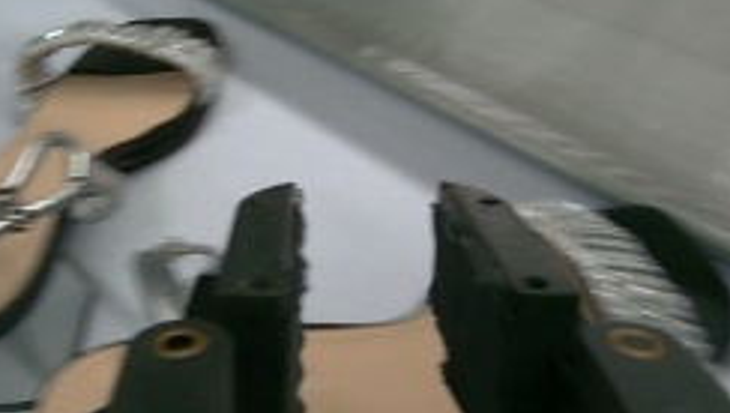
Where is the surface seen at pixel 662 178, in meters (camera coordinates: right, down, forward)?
(0.136, -0.013, 0.310)

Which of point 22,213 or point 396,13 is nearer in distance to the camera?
point 22,213

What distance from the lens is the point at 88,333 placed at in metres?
0.249

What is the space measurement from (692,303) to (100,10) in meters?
0.372

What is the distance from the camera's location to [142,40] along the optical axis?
1.082 feet

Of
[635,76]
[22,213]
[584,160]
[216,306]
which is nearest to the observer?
[216,306]

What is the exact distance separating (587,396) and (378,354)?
140mm

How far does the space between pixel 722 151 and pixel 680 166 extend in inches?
1.01

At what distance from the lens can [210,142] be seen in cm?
32.5

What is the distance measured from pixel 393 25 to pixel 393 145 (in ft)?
0.346

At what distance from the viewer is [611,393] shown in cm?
6.8

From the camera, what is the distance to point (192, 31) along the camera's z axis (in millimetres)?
362

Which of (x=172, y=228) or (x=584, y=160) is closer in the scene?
(x=172, y=228)

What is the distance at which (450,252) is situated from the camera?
0.099m

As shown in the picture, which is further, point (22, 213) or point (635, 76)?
point (635, 76)

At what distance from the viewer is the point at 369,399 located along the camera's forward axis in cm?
19.5

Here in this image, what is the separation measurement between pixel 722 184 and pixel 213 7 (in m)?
0.303

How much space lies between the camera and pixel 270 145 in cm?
32.3

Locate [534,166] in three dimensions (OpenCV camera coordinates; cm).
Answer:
(7.9, -1.9, 31.6)

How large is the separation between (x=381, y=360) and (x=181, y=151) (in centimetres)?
16.7

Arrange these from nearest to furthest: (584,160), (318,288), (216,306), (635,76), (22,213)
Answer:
(216,306), (22,213), (318,288), (584,160), (635,76)

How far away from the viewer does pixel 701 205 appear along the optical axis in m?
0.299

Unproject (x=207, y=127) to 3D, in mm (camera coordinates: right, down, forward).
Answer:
(-82, -41, 332)
